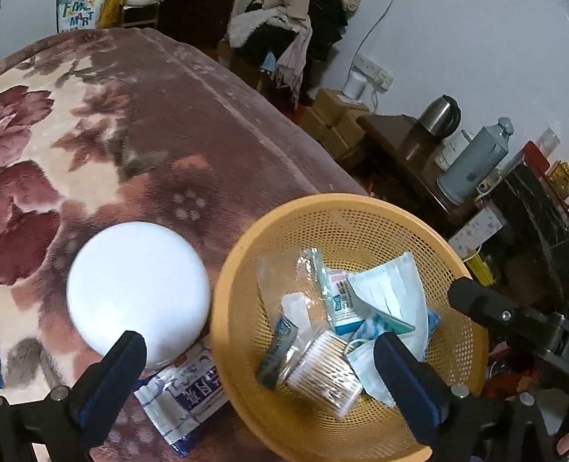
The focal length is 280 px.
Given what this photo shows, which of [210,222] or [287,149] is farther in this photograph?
[287,149]

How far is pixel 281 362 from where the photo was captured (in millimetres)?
254

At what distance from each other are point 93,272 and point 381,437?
278mm

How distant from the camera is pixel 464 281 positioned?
0.13 metres

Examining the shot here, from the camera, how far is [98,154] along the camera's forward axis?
14.21 inches

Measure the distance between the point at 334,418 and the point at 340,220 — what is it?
217 millimetres

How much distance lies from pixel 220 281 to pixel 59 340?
7.87 inches

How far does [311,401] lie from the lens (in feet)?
0.78

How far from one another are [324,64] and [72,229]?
68.35 inches

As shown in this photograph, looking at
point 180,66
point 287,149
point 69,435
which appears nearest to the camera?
point 69,435

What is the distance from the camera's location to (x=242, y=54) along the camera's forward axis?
1.29 m

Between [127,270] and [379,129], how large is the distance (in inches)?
39.76

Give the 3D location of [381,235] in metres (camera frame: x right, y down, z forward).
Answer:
(0.117, 0.004, 0.320)

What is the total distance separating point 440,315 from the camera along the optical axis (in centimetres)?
28.0

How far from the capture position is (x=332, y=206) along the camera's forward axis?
0.990ft

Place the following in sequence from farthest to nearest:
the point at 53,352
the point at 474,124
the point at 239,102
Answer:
1. the point at 474,124
2. the point at 239,102
3. the point at 53,352

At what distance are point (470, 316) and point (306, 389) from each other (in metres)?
0.18

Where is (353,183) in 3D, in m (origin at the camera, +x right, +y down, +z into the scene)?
(0.136, -0.095, 0.524)

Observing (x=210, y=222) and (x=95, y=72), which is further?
(x=95, y=72)

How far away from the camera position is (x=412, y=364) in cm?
8.3

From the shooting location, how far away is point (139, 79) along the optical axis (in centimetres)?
50.7

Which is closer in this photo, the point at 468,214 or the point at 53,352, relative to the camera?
the point at 53,352

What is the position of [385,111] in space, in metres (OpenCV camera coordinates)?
(0.573, -0.680, 1.384)
